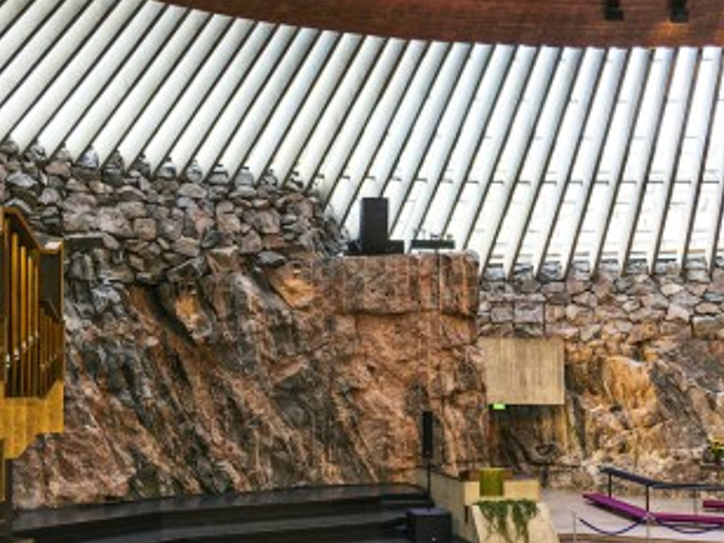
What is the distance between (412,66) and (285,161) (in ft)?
10.1

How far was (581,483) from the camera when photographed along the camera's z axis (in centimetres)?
2190

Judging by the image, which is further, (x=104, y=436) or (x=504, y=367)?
(x=504, y=367)

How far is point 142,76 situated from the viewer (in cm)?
1726

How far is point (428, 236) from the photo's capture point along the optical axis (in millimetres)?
21787

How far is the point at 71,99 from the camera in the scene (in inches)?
697

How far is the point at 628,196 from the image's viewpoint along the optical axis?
21355mm

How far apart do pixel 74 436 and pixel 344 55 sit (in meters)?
6.69

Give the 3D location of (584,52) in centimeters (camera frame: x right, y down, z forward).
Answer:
(341, -336, 1847)

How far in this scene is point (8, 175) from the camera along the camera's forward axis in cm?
1821

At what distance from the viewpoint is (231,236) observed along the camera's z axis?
2000cm

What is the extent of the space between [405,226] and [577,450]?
202 inches

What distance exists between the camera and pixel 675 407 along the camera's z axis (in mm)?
21801

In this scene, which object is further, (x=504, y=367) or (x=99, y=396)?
(x=504, y=367)

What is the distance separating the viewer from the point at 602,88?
1899 cm

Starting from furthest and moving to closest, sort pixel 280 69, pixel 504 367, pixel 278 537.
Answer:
pixel 504 367 → pixel 280 69 → pixel 278 537

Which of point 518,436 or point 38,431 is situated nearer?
point 38,431

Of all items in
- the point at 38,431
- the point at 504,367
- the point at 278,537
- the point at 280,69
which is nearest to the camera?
the point at 38,431

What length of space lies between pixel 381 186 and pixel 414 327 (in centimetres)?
248

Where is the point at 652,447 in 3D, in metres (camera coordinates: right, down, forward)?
(5.20, 3.16, 21.65)

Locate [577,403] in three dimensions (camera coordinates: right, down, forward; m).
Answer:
(3.94, 2.41, 22.19)

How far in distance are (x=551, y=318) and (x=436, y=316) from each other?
119 inches

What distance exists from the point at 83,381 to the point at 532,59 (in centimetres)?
822
